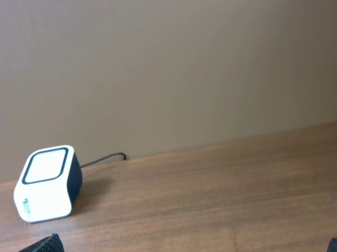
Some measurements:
1. So is the scanner located at (50, 182) left of the fingers, or right of them? Answer in a sentence.
Pretty sure it's left.
2. Does the TCP fall short of the scanner located at (50, 182) after 80 cm along its heading? Write 1 for yes and 0 for no.
0
